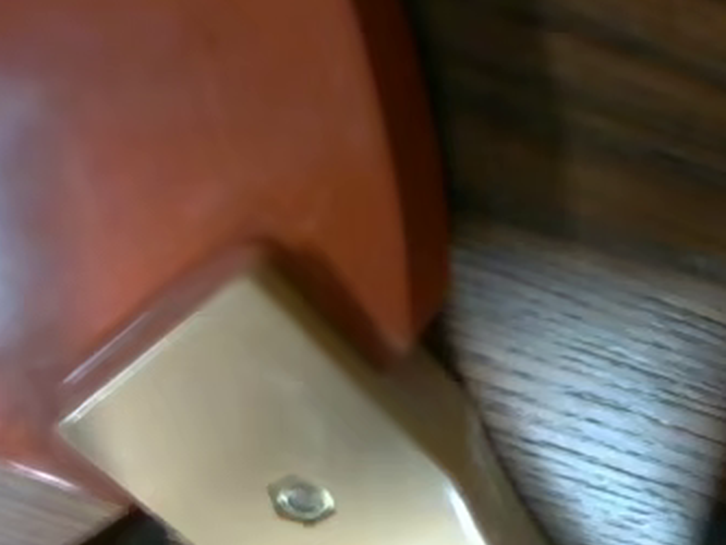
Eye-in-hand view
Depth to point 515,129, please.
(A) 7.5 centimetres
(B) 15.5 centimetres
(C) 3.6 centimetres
(A) 7.5 centimetres
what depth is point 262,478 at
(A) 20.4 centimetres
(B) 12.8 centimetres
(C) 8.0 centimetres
(C) 8.0 centimetres
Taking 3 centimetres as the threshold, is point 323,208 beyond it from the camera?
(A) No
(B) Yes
(B) Yes
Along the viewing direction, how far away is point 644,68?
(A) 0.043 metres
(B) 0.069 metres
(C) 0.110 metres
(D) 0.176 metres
(B) 0.069 metres
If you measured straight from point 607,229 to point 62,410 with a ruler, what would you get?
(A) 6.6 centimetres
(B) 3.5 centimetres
(A) 6.6 centimetres
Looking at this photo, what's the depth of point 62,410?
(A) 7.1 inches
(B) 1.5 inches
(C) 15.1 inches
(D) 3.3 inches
(D) 3.3 inches
